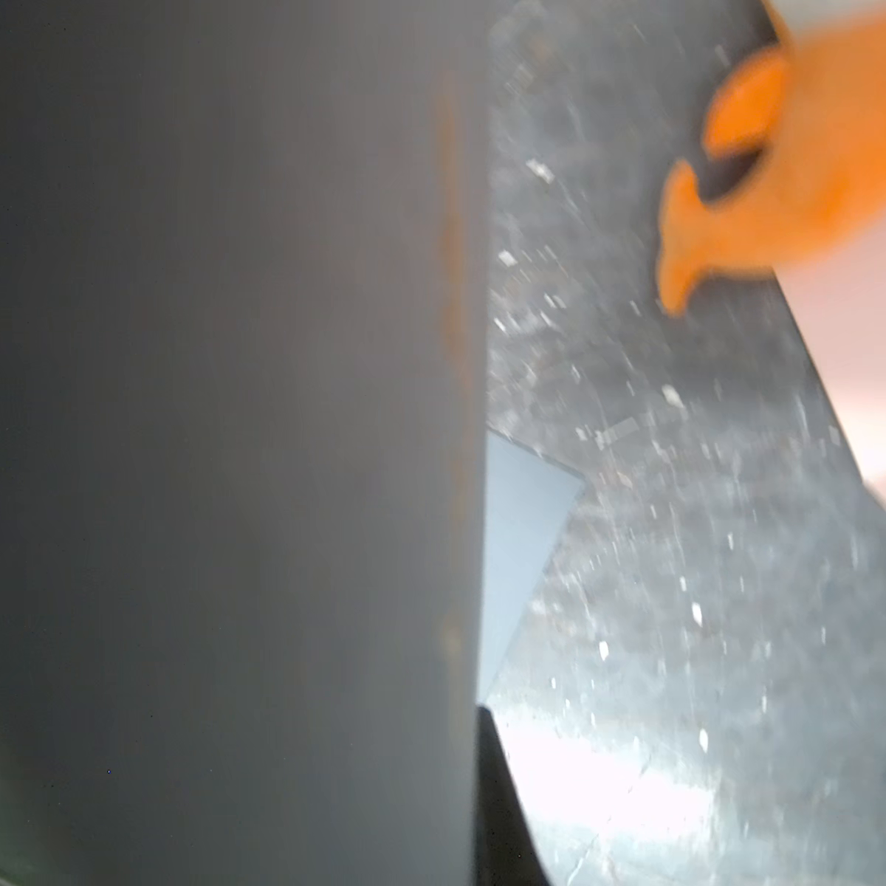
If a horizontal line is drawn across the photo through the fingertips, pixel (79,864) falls below it.
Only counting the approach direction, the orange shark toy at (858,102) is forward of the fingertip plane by 17.1 cm.
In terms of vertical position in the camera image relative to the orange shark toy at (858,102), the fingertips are further down.
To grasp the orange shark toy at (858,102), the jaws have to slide right.
